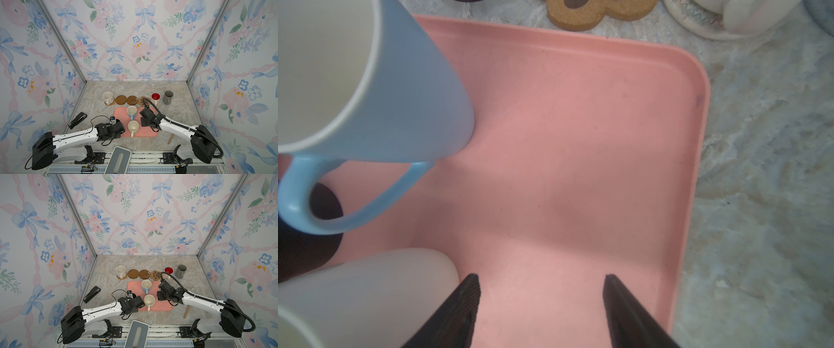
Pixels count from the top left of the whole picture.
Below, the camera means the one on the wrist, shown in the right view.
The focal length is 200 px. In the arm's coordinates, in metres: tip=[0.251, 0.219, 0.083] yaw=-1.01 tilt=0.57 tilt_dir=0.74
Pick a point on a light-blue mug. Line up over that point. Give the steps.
Light-blue mug: pixel (398, 90)
Spot straight below the gripper: (553, 246)
Gap right in the picture ≈ -0.062 m
Gap up in the picture ≈ 0.083 m
Picture right, in the arm's axes = (cos(yaw), sin(yaw)) = (cos(-1.01), sin(-1.01)) = (0.532, -0.847)
Picture up, in the arm's axes = (-sin(yaw), cos(yaw)) = (0.847, 0.532)
Move = gap right × picture right + gap up × picture up = -0.062 × (0.532, -0.847) + 0.083 × (0.847, 0.532) = (0.037, 0.097) m
Target = tip + move = (0.251, 0.219) + (0.037, 0.097) = (0.288, 0.316) m
Distance to move = √(0.037² + 0.097²) = 0.104 m
Lined up before the move (within 0.02 m)? 0.104 ≥ 0.02, so no
